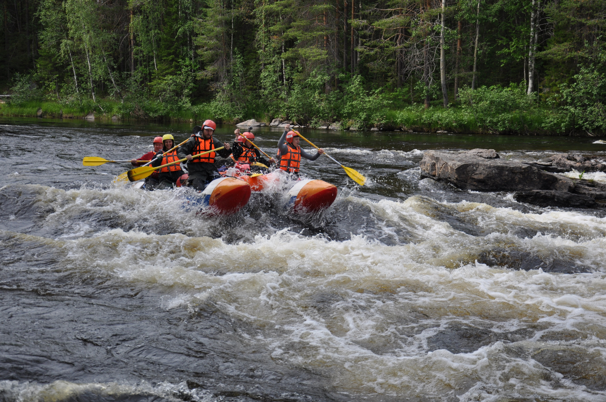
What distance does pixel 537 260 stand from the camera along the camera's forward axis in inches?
228

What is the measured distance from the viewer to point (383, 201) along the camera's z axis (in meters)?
8.59

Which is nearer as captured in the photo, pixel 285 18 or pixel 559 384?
pixel 559 384

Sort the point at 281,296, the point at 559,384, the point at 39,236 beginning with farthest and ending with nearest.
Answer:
the point at 39,236, the point at 281,296, the point at 559,384

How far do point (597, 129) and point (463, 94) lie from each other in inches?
249

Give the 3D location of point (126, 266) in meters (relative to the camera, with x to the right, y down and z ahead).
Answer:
(-2.07, 0.77, 5.04)

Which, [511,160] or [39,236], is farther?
[511,160]

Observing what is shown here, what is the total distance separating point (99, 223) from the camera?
267 inches

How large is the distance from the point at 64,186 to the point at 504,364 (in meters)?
9.03

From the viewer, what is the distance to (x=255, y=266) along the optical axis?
5367 millimetres

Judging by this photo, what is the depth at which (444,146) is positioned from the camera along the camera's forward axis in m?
16.9

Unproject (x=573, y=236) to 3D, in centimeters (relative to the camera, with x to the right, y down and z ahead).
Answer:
(443, 58, 707)

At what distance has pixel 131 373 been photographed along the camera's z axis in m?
3.08

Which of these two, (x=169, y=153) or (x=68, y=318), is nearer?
(x=68, y=318)

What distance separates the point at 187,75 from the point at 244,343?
31800 mm

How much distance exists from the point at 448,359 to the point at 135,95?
3257 cm

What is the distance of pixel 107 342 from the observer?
11.3 feet

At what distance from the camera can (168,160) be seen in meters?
8.40

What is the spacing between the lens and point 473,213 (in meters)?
8.23

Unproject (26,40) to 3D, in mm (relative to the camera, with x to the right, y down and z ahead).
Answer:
(-25315, -14755, 39469)

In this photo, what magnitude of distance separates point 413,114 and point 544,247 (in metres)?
18.9

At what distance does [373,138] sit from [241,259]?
16.2 metres

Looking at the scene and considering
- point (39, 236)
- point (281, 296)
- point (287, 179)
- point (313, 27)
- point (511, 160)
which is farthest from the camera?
point (313, 27)
